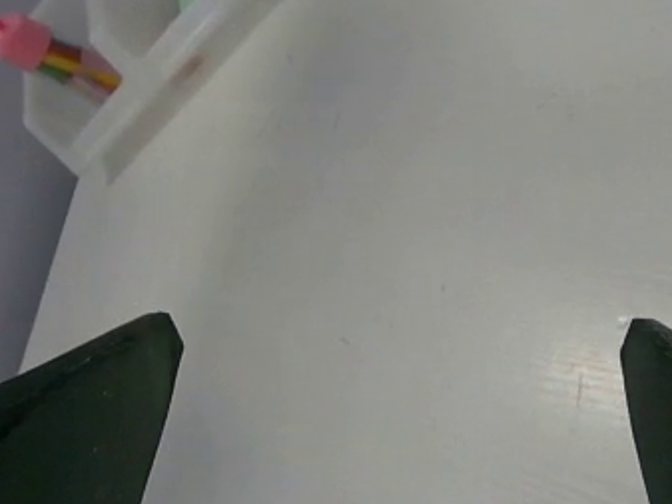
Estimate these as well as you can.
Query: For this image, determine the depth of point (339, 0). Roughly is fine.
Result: 562 millimeters
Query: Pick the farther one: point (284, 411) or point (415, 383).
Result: point (284, 411)
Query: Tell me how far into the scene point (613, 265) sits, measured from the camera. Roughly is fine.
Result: 350 millimeters
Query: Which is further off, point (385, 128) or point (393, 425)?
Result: point (385, 128)
